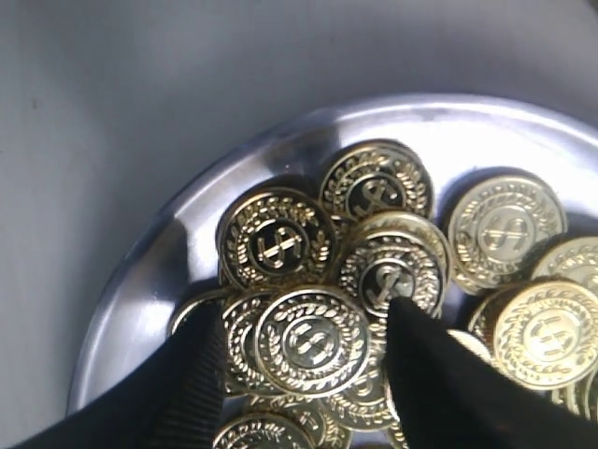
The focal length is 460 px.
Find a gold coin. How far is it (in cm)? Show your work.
Pixel: (378, 175)
Edges: (323, 181), (429, 177)
Apparent size = sqrt((429 - 323)**2 + (181 - 177)**2) = 106 px
Real size ~ 3.1 cm
Distance = focal length * real size / apparent size = 460 * 3.1 / 106 = 13.5 cm
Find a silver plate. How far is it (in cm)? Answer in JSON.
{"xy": [462, 135], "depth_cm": 13.0}
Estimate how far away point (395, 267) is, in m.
0.134
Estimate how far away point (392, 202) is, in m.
0.134
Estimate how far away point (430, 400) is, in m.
0.088
